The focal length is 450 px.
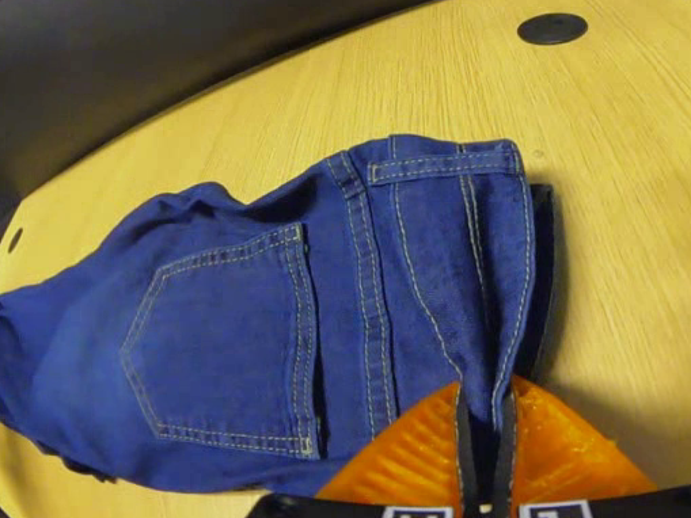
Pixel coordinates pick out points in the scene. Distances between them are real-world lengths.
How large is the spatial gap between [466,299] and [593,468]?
86 millimetres

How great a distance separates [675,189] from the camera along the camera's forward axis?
15.5 cm

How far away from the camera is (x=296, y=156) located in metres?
0.309

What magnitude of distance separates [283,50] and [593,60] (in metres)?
0.336

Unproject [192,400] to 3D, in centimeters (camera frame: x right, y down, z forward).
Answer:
(-8.5, 8.3, 20.7)

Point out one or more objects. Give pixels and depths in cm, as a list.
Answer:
- back pocket [226, 341]: 21.8 cm
- waist [443, 171]: 18.7 cm

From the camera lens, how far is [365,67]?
33.8 centimetres

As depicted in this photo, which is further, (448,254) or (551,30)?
(551,30)

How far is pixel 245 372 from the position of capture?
204 mm

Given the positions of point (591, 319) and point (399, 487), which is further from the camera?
point (591, 319)

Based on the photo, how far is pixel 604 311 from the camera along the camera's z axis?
0.150m

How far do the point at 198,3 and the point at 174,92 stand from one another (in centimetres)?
13.9

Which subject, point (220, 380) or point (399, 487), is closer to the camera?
point (399, 487)

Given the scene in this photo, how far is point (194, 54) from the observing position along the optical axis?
43.0 centimetres

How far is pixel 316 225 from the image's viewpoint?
22.6cm

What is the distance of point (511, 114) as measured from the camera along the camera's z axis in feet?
0.760

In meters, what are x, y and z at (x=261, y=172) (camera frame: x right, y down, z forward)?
(-0.066, -0.070, 0.319)

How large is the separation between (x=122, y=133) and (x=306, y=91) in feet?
1.157
